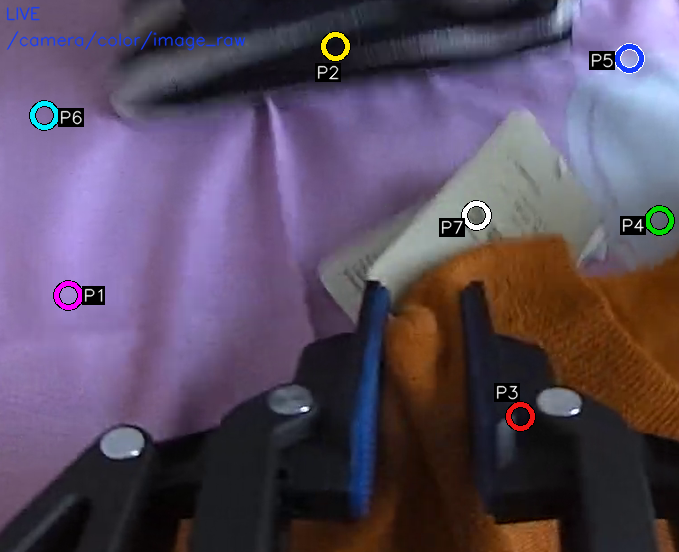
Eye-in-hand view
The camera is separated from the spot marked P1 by 6.1 inches.
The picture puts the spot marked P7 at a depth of 6.1 inches.
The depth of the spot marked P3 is 3.3 inches.
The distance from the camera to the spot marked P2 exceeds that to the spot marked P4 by 1.0 inches.
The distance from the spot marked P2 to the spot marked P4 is 5.4 inches.
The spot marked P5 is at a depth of 8.7 inches.
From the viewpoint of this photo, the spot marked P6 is 7.7 inches away.
